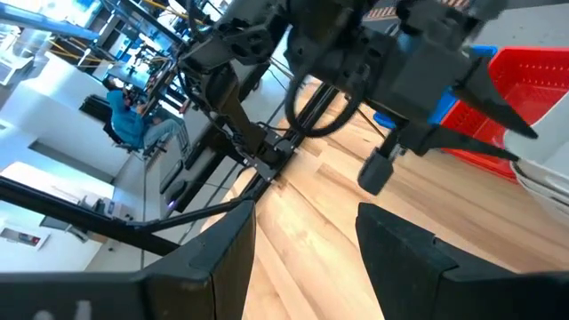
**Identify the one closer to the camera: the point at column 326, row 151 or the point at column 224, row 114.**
the point at column 224, row 114

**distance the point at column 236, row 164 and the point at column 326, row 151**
roughly 514 millimetres

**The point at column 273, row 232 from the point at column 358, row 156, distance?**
roughly 275 millimetres

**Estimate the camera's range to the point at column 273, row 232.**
roughly 709 millimetres

